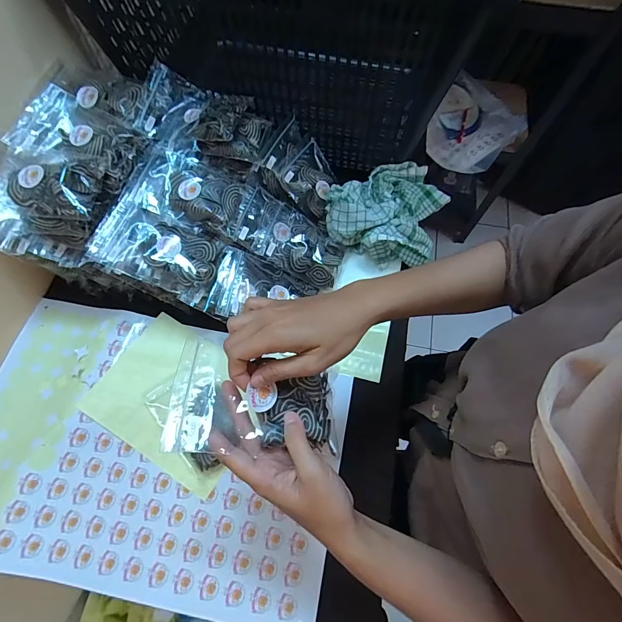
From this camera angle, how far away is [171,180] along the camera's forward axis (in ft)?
1.530

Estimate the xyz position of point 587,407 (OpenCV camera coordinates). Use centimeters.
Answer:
(12.9, 4.5, 16.6)

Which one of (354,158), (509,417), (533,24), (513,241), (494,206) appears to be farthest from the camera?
(494,206)

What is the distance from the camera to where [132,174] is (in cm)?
45.6

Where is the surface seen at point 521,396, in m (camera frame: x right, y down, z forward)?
(0.143, 0.058, 0.242)

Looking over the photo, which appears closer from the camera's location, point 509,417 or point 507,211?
point 509,417

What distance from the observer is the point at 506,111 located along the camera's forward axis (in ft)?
3.603

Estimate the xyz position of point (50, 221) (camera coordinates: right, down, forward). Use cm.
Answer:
(-30.0, -10.3, 40.9)

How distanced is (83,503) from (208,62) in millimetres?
575

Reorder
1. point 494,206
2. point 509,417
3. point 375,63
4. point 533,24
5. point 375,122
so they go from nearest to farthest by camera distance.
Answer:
point 509,417
point 375,63
point 375,122
point 533,24
point 494,206

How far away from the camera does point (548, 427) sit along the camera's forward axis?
0.160 metres

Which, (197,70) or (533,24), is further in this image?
(533,24)

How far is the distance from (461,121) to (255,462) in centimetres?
119.6

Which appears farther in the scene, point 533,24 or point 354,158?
point 533,24

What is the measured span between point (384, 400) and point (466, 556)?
284 millimetres

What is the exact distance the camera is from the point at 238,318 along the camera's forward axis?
29.5cm

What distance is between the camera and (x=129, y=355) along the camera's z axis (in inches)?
19.51

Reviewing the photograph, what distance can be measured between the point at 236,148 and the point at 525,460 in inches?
18.90

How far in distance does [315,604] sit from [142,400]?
12.58 inches

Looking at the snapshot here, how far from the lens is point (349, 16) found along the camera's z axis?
37.9cm

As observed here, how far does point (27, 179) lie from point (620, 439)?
1.824 ft

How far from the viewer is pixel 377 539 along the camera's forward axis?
26.6 centimetres

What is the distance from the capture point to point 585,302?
232 millimetres
